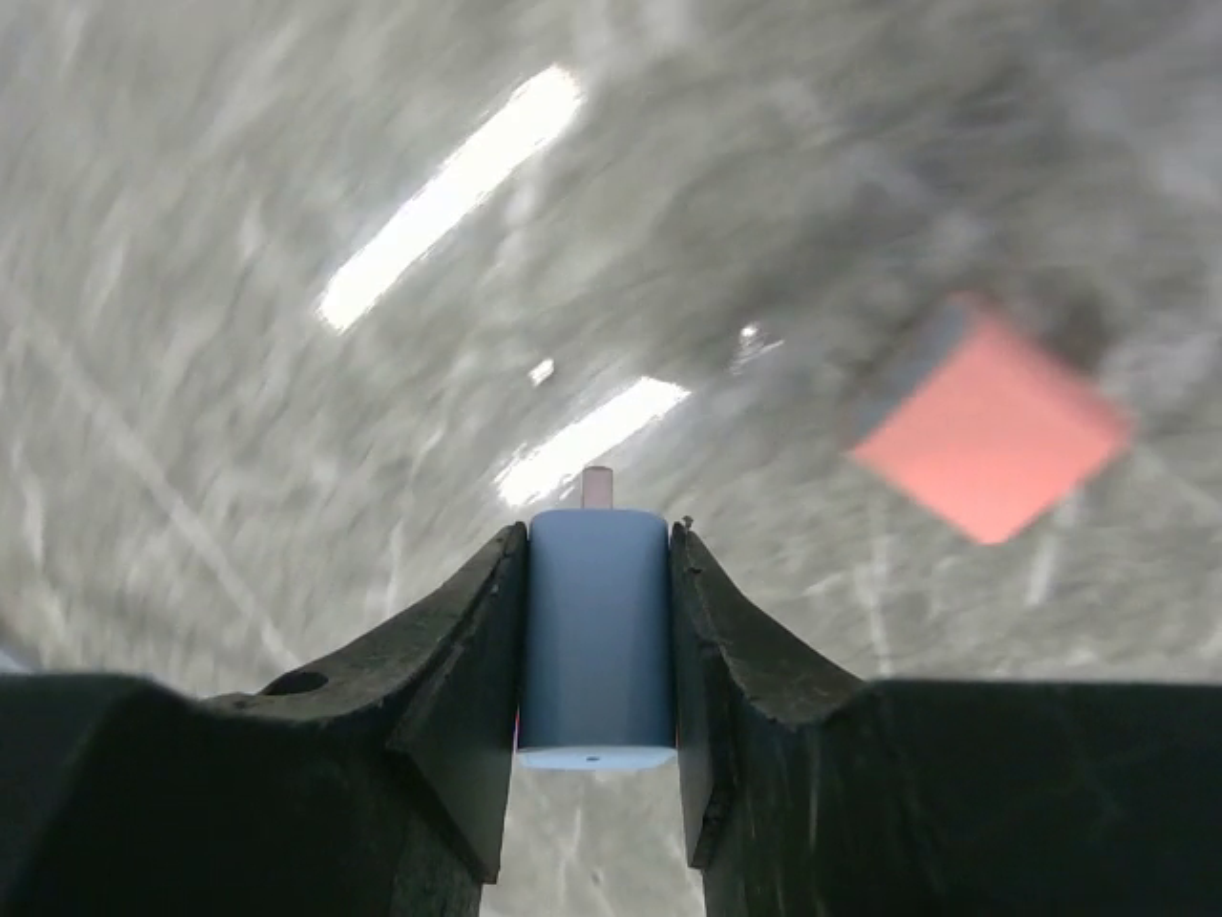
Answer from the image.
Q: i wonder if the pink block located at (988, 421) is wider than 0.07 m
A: no
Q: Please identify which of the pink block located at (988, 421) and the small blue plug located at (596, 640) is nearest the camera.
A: the small blue plug
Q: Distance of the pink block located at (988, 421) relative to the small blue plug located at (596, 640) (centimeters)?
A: approx. 9.5 cm
